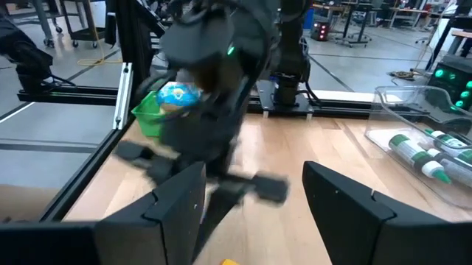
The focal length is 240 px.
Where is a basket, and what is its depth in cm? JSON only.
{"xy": [146, 111], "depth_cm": 46.2}
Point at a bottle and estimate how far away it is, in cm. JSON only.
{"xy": [403, 146], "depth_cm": 42.6}
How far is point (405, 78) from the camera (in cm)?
348.1
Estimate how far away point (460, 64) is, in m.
2.720
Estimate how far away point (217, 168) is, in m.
0.223
